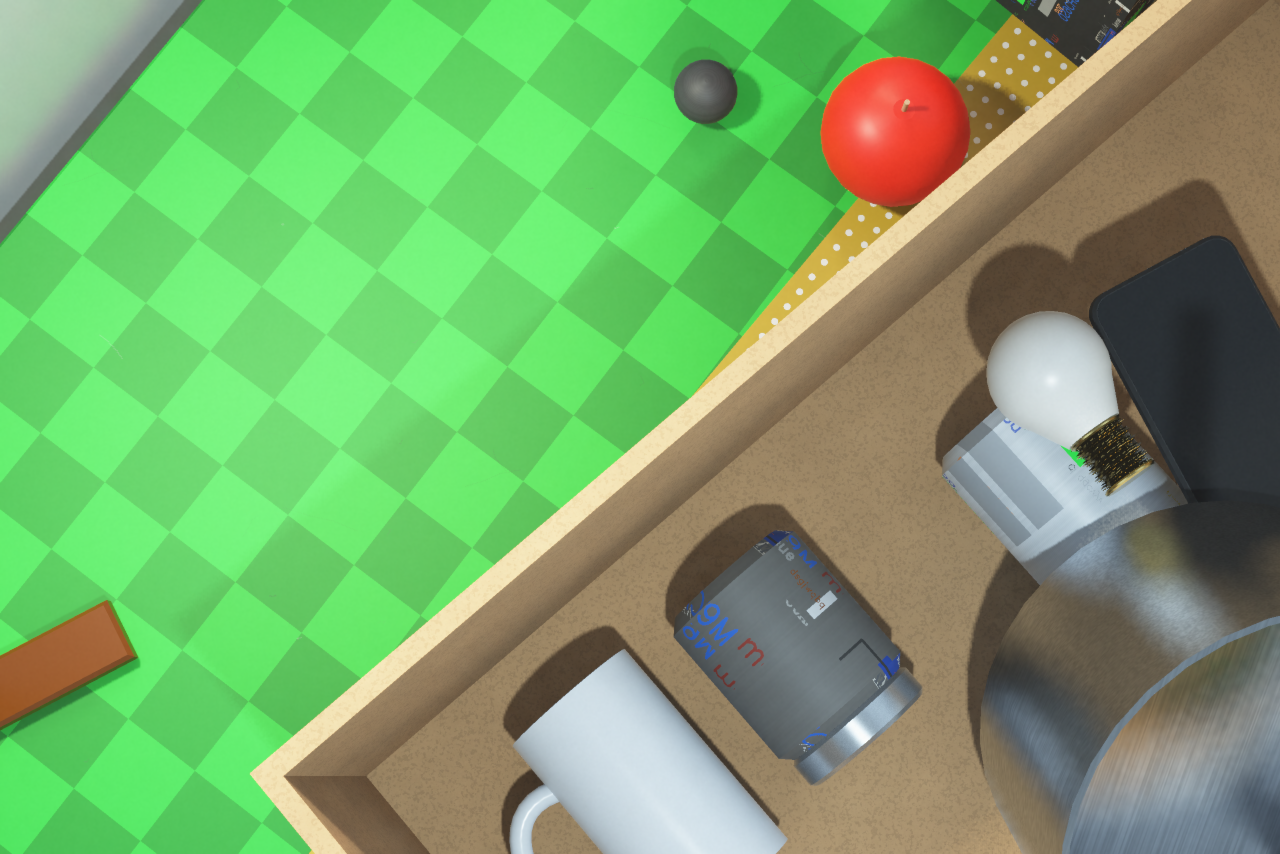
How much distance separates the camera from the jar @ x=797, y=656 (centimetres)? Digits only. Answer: 85.1
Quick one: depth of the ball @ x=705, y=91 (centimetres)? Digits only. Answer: 94.3
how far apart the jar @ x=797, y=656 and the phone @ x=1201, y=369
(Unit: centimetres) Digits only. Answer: 21.6
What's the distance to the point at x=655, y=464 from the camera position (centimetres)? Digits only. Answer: 73.6
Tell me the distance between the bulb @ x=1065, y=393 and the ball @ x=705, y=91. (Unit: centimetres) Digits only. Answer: 24.1
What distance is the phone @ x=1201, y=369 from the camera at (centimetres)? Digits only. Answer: 85.8
